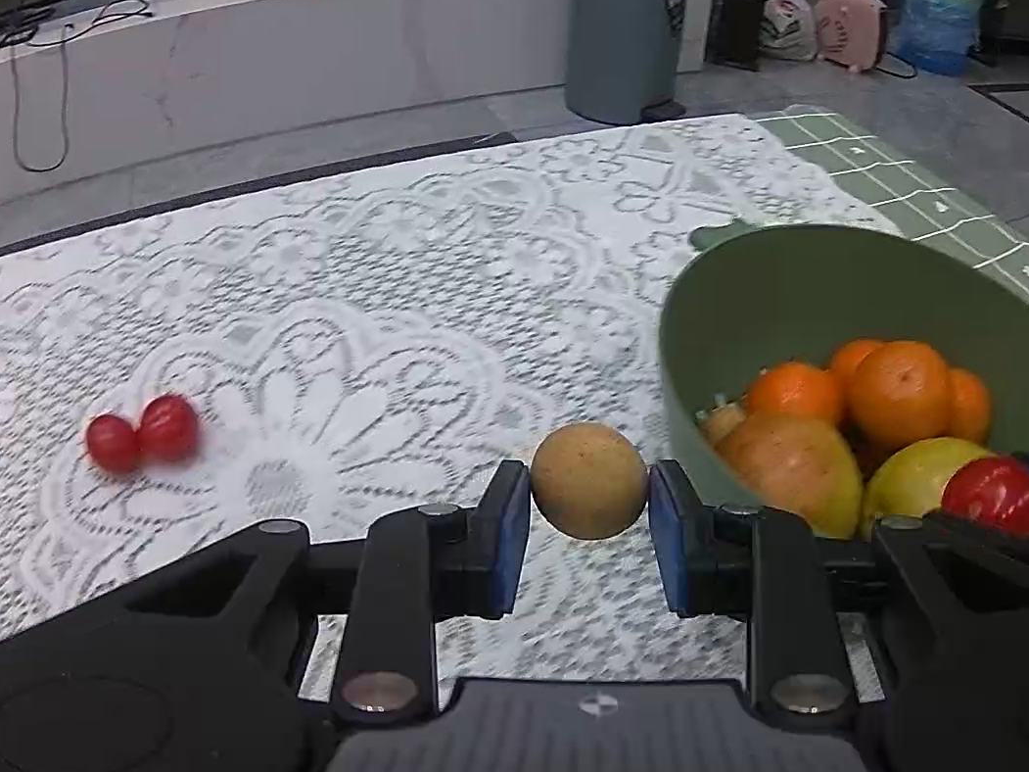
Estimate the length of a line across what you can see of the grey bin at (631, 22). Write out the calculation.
Real size ≈ 25.1 cm
Opposite edges: (569, 19), (685, 26)
Size in the image = √((685 - 569)² + (26 - 19)²) = 116 px
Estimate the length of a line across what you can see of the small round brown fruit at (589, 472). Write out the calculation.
Real size ≈ 2.5 cm
Opposite edges: (589, 422), (589, 541)
Size in the image = 541 - 422 = 119 px
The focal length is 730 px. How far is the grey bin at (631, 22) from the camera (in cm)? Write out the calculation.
Distance = focal length · real size / size in the image = 730 · 25.1 / 116 = 158.0 cm
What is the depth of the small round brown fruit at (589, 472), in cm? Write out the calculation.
Distance = focal length · real size / size in the image = 730 · 2.5 / 119 = 15.3 cm
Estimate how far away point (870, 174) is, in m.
0.585
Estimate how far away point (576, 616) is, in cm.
26.6
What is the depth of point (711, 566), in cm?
10.0
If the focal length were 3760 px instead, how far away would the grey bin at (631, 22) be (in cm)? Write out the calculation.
Distance = focal length · real size / size in the image = 3760 · 25.1 / 116 = 813.6 cm
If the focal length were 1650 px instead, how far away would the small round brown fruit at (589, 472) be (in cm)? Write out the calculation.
Distance = focal length · real size / size in the image = 1650 · 2.5 / 119 = 34.7 cm
